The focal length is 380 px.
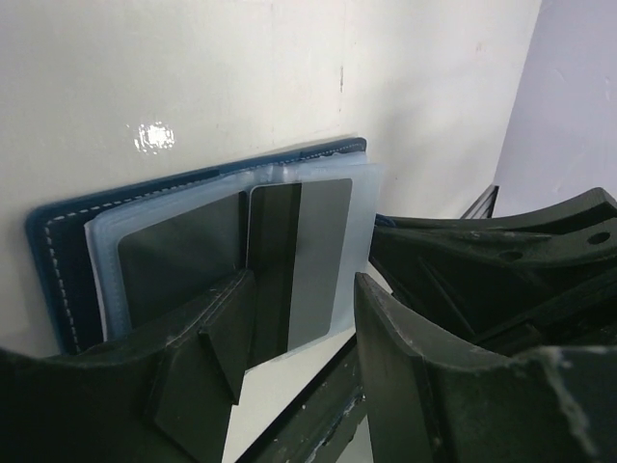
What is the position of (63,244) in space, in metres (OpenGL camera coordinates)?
(-0.063, -0.002, -0.094)

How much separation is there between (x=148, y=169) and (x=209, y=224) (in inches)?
1.10

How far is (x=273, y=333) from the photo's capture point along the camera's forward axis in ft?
0.58

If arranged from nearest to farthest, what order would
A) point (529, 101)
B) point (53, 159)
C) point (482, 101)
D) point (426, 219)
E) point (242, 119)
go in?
point (53, 159), point (242, 119), point (426, 219), point (482, 101), point (529, 101)

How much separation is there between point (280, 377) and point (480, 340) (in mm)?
110

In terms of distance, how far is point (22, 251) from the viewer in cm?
8.8

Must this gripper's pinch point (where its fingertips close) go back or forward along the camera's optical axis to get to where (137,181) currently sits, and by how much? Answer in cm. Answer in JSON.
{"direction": "back", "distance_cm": 4.2}

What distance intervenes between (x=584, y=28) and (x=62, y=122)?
2.200 feet

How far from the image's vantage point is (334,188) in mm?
172

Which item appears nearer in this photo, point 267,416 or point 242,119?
point 242,119

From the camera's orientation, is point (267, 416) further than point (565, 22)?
No

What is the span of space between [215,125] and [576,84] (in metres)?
0.63

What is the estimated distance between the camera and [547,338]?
0.17 meters

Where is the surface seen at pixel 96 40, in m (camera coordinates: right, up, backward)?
(-0.051, 0.046, -0.088)

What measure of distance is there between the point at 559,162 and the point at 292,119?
0.61 meters

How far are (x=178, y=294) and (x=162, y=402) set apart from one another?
6.5 cm

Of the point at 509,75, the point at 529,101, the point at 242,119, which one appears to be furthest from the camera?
the point at 529,101

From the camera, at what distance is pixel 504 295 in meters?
0.18

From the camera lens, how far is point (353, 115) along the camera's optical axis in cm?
19.6

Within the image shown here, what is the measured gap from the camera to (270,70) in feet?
0.45

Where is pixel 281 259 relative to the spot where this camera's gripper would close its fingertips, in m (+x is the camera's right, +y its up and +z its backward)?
(-0.009, 0.005, -0.014)

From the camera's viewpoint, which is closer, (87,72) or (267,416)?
(87,72)

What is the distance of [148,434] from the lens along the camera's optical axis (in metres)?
0.07

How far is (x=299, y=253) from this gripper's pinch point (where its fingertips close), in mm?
22

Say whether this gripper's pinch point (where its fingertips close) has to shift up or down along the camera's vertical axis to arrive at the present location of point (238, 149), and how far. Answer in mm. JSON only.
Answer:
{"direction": "up", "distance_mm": 47}

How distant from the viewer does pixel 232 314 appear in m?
0.12

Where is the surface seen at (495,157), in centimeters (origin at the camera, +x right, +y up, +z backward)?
(28.3, 12.0, -58.1)
